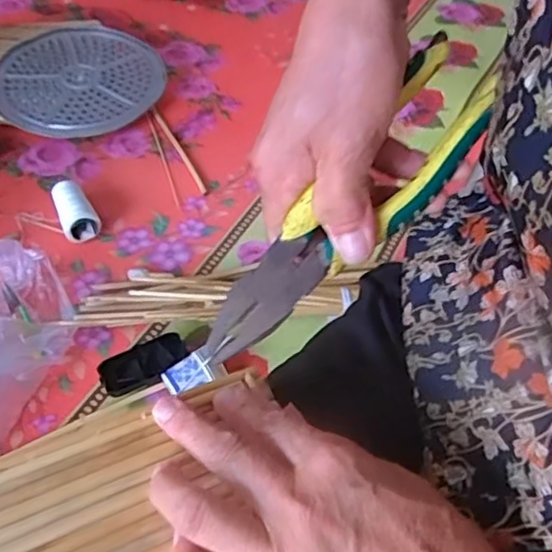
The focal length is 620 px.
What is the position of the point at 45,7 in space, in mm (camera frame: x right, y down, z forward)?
(-539, -627, 1422)

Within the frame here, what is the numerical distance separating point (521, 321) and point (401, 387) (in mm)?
73

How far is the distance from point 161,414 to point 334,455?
9.7cm

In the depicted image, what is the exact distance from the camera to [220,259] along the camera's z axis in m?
0.896

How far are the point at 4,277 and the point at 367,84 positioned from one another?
0.735 m

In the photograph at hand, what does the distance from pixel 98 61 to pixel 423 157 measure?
3.329ft

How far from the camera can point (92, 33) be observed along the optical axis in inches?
48.80

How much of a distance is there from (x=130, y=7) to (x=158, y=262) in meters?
0.812

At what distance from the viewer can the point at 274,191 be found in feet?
0.958

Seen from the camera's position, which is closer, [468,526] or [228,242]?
[468,526]

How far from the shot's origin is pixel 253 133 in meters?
1.109

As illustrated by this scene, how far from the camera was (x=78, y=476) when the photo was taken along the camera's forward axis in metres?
0.291

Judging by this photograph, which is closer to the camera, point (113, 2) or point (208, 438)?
point (208, 438)

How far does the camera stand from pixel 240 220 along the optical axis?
0.942 meters

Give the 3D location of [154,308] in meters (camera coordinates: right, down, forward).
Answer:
(-0.161, 0.043, 0.812)

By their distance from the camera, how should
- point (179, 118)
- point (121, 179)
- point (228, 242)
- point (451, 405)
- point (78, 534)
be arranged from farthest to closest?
point (179, 118), point (121, 179), point (228, 242), point (451, 405), point (78, 534)

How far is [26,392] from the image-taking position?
743 millimetres

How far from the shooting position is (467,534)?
245mm

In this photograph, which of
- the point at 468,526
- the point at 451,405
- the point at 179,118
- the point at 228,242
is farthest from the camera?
the point at 179,118

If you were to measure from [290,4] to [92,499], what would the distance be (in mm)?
1355

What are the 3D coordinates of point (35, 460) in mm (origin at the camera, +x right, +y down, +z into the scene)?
(-113, 86, 288)

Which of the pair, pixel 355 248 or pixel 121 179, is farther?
pixel 121 179

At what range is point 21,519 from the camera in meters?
0.274
